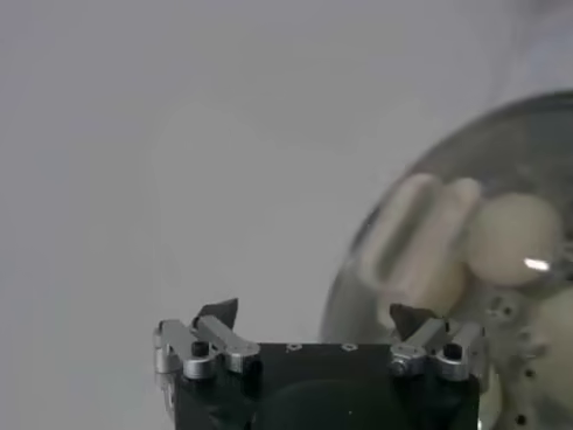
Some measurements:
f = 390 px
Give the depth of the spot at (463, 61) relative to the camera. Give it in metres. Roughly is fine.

0.65

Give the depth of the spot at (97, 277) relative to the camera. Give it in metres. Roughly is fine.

0.49

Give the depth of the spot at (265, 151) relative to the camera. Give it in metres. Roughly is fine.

0.55

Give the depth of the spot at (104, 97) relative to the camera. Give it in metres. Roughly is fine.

0.48

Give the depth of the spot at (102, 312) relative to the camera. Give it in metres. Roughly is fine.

0.49

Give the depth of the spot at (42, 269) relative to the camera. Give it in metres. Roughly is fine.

0.47

